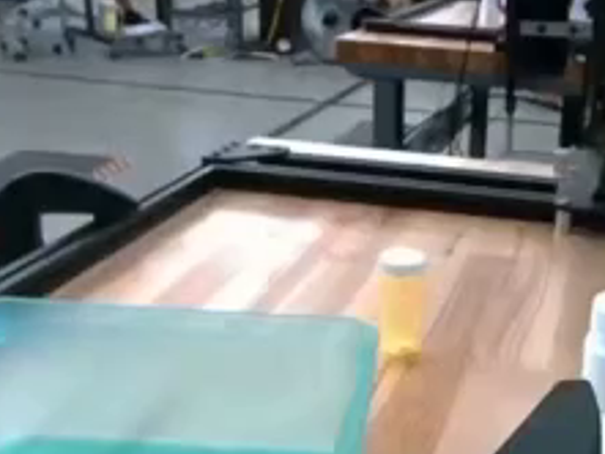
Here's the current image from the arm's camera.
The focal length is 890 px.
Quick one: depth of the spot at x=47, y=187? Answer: 693 mm
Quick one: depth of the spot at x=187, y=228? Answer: 743 mm
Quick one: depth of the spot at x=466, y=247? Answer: 691 mm
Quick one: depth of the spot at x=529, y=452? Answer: 81 mm
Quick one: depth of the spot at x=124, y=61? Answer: 5768 mm
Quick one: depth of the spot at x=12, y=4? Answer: 5824 mm
